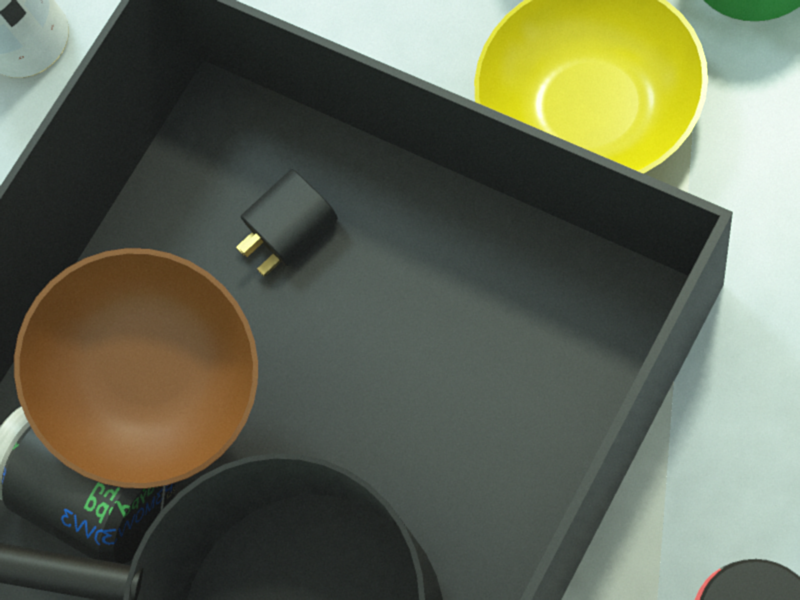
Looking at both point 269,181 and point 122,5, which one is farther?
point 269,181

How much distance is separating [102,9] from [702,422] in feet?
1.72

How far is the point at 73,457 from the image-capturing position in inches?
32.78

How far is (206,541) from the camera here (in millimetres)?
872

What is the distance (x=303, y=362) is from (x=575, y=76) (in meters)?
0.26

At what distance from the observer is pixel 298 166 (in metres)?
0.97

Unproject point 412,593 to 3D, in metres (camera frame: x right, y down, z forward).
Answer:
(0.008, 0.176, 0.855)

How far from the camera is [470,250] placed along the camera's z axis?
3.034 feet

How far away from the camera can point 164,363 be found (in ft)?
2.83

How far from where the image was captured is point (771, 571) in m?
0.72

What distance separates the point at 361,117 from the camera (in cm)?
94.2

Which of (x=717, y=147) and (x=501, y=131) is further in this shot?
(x=717, y=147)

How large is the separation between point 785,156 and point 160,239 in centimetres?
41.7

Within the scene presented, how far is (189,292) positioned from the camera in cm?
84.7

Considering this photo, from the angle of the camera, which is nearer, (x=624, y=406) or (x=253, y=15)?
(x=624, y=406)

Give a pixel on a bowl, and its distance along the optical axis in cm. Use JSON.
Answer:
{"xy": [136, 368], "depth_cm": 86.2}

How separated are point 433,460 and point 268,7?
0.35m

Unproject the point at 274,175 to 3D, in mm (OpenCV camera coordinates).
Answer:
(-85, -85, 967)
